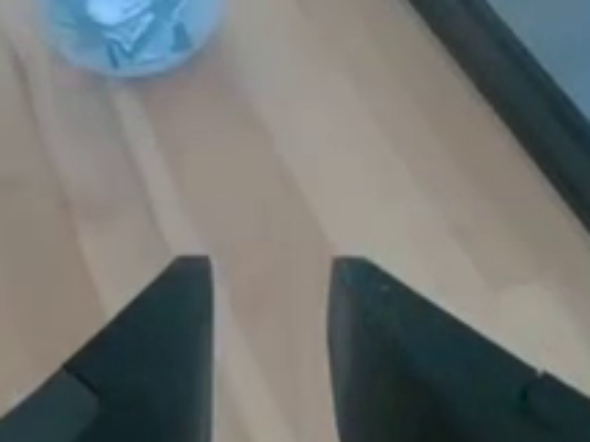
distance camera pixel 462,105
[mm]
406 mm
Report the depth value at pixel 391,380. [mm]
86 mm
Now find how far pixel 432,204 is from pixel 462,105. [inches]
2.3 in
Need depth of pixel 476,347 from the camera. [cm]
8.4 cm
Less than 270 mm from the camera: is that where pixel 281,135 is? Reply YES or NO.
NO
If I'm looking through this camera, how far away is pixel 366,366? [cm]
9.4 cm
